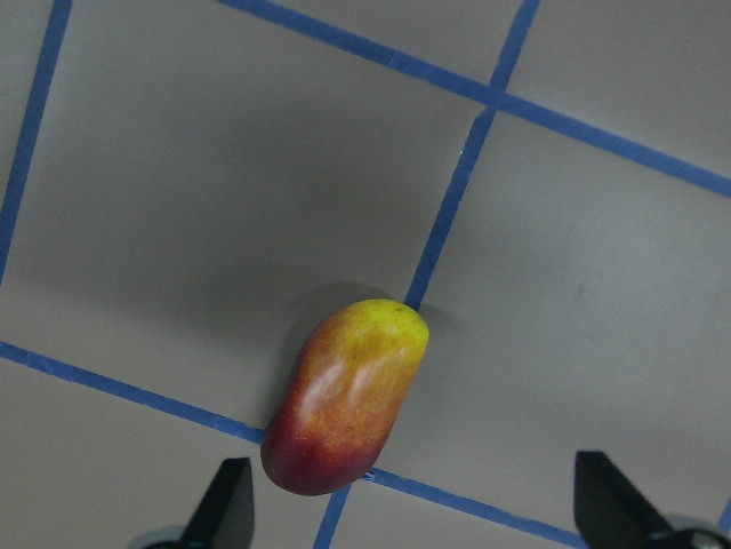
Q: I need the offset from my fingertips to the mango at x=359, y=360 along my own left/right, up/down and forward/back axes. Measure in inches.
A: left 0.7 inches, up 0.1 inches and forward 4.3 inches
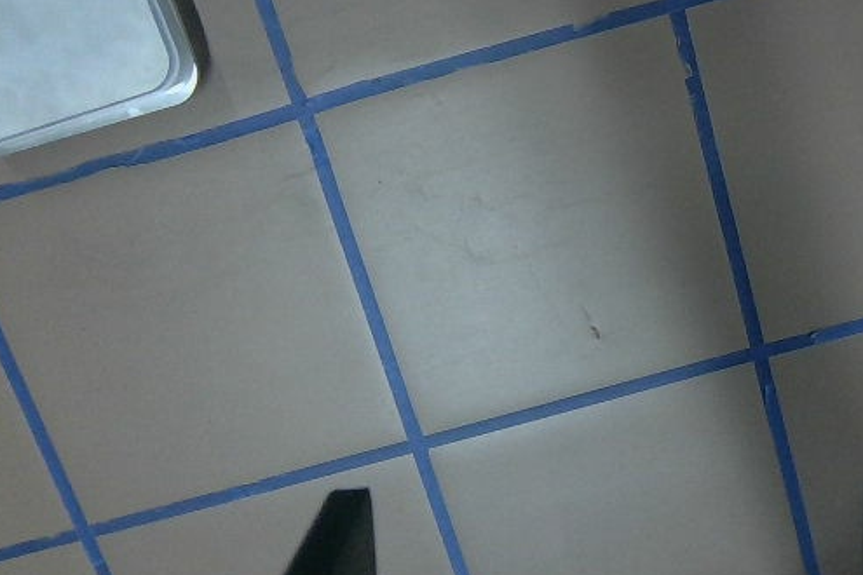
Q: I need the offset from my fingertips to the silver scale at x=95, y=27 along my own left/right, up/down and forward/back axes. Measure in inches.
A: left 10.8 inches, up 5.1 inches and forward 12.4 inches
